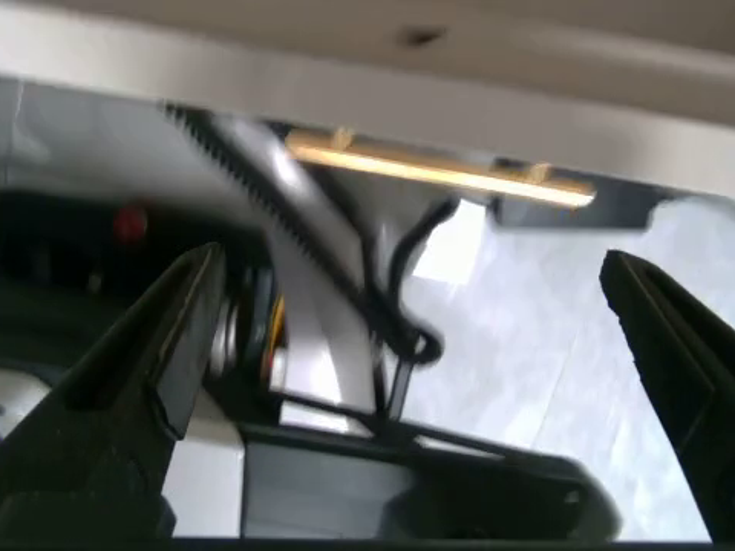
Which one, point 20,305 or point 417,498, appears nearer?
point 417,498

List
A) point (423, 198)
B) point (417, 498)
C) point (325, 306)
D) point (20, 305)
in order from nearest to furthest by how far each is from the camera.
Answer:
point (417, 498) → point (20, 305) → point (325, 306) → point (423, 198)

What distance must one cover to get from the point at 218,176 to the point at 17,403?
0.837ft

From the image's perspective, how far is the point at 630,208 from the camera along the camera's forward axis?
0.647 m

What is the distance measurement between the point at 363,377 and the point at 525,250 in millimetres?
329

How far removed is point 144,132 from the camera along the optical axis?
0.474 metres

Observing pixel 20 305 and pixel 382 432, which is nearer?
pixel 382 432

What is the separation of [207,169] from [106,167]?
0.342 feet

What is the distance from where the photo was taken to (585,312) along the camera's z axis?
0.778 meters

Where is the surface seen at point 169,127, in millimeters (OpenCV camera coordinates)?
(-185, -138, 470)

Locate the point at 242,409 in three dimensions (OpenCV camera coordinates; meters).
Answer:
(-0.076, 0.082, 0.308)

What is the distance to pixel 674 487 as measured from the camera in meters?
0.965

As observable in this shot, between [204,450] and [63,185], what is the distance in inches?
14.21

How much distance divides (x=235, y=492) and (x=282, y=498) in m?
0.028

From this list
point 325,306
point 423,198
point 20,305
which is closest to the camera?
point 20,305

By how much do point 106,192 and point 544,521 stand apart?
1.590 ft

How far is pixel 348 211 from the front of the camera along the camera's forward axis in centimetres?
49.3

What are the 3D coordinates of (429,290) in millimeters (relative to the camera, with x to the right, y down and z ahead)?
(97, 23, 788)

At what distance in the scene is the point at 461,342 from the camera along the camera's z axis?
2.735 ft

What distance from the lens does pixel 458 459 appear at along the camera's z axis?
28.5cm

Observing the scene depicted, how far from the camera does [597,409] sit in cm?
87.7

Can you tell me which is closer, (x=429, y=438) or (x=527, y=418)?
(x=429, y=438)

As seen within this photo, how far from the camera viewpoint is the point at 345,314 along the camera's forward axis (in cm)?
53.1
